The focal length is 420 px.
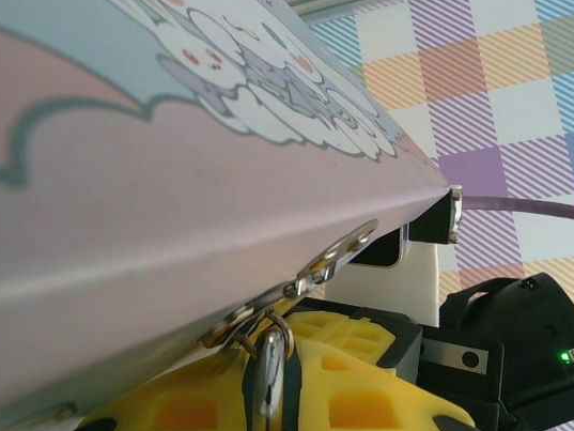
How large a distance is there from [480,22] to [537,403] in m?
0.627

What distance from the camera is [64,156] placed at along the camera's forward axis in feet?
0.134

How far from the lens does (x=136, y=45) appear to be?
0.191ft

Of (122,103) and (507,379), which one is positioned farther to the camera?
(507,379)

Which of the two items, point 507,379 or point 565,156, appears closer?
point 507,379

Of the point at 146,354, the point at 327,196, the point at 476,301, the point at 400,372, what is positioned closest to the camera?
the point at 146,354

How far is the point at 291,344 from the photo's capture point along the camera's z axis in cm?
7.7

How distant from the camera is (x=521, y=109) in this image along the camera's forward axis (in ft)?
2.107

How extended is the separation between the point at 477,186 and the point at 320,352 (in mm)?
631

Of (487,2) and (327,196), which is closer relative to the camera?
(327,196)

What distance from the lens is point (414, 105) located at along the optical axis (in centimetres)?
67.9

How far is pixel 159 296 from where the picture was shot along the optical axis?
5.0 centimetres

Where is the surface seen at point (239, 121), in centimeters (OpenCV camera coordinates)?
(-0.8, -1.6, 6.9)

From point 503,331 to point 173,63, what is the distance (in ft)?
0.711

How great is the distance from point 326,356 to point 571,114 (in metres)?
0.701

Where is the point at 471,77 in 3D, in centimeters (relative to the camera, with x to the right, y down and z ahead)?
(28.8, -21.5, 66.3)

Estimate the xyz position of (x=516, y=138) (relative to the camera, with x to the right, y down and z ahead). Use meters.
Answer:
(0.344, -0.116, 0.640)

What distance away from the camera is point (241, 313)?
7.6 cm

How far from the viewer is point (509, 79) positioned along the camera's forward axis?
65.0 cm

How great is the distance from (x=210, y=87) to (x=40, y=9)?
1.04 inches

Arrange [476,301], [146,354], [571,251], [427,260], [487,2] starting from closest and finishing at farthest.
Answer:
[146,354]
[427,260]
[476,301]
[571,251]
[487,2]

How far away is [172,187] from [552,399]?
0.789 ft

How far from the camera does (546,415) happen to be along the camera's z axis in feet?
0.716
